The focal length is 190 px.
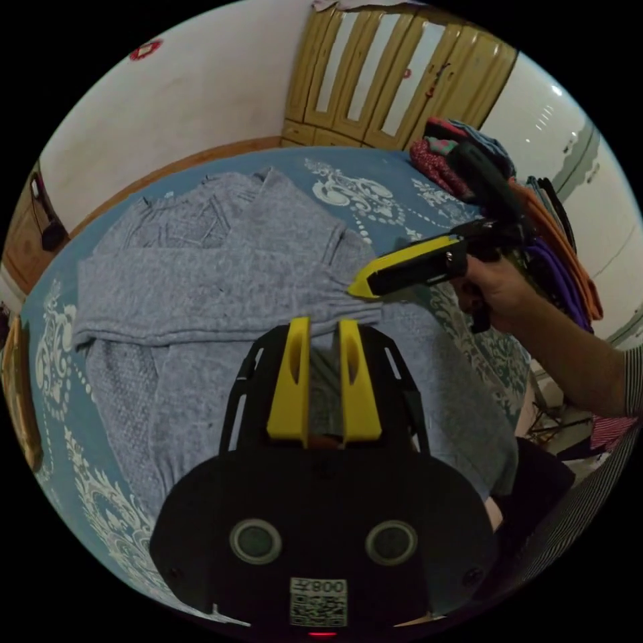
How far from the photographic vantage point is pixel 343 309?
29.0 centimetres

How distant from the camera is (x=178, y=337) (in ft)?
0.698

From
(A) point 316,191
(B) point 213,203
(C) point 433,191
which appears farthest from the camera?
(C) point 433,191

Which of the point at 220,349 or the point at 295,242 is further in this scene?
the point at 295,242

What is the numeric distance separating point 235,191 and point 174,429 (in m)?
0.467

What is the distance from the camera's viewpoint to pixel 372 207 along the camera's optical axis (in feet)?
1.502

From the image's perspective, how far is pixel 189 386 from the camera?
7.77 inches

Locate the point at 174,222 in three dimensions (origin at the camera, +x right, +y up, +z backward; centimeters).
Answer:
(-31.1, 21.7, -28.0)

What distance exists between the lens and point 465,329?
1.157 ft

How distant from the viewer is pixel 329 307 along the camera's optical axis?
0.945ft

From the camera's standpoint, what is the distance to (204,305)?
24.0cm

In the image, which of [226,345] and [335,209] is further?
[335,209]

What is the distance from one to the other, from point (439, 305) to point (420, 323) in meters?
0.095

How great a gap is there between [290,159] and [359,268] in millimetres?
536

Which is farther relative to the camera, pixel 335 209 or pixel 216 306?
pixel 335 209

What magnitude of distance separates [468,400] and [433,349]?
0.410ft

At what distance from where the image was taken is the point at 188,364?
20.6 cm

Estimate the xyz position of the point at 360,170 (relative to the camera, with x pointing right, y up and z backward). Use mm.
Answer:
(139, 603, -569)

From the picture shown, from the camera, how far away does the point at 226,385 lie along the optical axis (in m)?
0.211

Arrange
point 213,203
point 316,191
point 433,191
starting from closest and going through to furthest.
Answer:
point 213,203 < point 316,191 < point 433,191

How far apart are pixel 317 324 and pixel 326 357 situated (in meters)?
0.049

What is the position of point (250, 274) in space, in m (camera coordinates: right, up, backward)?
(-0.115, 0.083, -0.277)

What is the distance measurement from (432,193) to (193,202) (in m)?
0.941
